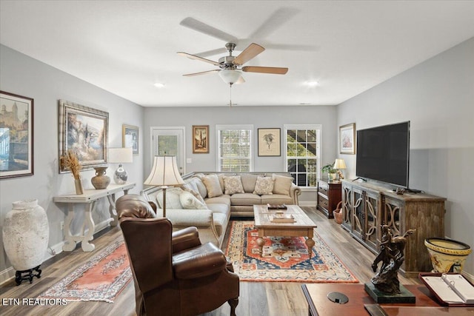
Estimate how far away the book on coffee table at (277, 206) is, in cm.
419.9
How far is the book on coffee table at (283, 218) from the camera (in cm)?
342.2
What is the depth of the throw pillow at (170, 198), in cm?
332.0
